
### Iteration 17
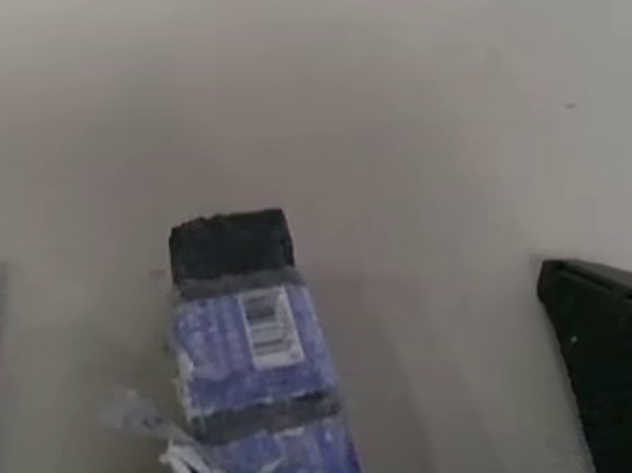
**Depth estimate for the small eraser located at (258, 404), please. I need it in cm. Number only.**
8.2

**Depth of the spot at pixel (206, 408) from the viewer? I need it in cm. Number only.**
8.2

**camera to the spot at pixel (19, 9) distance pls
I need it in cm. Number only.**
12.3


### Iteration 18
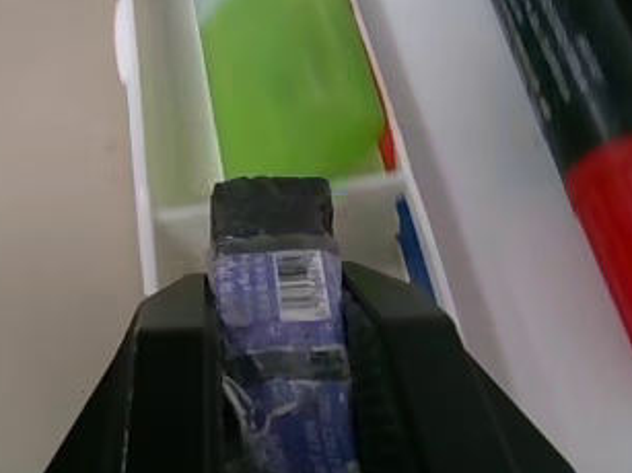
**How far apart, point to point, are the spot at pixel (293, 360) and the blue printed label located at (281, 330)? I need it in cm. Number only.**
0.4

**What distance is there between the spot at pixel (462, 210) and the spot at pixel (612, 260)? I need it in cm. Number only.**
2.4

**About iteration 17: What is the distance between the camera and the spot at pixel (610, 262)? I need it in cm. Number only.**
11.1

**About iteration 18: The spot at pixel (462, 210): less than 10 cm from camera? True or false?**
false

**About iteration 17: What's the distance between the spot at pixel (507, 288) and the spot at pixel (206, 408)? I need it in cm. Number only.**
4.4

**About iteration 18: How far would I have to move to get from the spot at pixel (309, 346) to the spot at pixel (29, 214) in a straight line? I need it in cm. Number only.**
8.6

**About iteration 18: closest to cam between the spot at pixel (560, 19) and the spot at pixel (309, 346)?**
spot at pixel (309, 346)

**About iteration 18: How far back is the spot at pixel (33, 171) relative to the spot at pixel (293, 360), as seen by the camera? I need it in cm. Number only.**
7.3

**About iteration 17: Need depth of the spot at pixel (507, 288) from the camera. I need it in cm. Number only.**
10.7

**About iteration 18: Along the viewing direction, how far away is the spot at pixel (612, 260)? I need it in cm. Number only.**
13.0

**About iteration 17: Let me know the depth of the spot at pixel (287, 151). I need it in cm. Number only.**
11.4

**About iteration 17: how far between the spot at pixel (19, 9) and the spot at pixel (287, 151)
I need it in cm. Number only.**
5.0

